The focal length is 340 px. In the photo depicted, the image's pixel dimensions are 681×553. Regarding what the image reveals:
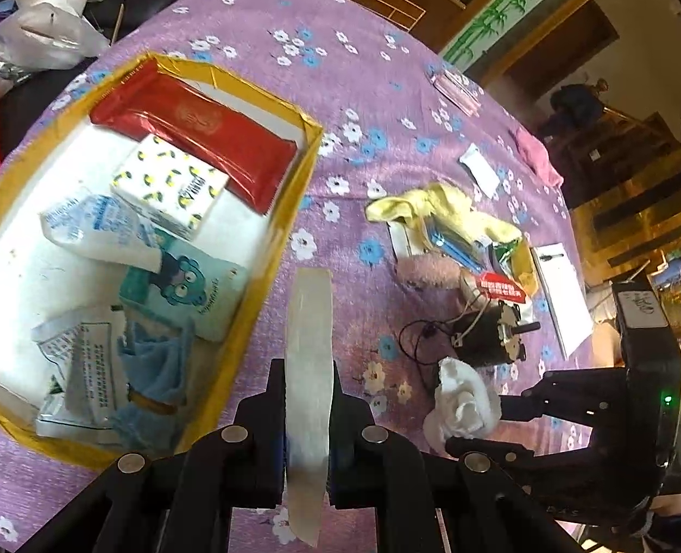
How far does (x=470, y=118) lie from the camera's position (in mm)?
543

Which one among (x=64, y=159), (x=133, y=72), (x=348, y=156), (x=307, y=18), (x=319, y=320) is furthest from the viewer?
(x=307, y=18)

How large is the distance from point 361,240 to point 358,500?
245 mm

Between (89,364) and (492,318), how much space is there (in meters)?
0.310

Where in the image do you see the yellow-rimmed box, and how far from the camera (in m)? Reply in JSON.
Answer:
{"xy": [289, 219], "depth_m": 0.218}

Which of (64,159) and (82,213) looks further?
(64,159)

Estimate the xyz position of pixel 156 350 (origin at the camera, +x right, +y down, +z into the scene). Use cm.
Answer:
(-10.0, 4.0, 16.0)

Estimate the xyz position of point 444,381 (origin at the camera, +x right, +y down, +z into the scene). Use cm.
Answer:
(5.7, 5.6, 16.8)

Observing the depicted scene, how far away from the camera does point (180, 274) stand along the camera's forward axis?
0.188 m

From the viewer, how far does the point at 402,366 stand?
0.279m

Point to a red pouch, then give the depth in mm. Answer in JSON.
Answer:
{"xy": [202, 138], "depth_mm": 221}

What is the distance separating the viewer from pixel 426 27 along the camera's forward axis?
0.961m

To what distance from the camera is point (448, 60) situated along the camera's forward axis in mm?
1164

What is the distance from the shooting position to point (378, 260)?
11.88 inches

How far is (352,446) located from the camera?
76 mm

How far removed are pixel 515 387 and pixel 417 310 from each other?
0.182 meters

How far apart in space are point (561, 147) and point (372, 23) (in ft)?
10.381

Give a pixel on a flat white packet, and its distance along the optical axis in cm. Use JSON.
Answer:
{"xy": [309, 371], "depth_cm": 8.3}

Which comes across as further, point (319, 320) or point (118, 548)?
point (319, 320)

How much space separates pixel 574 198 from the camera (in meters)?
2.195
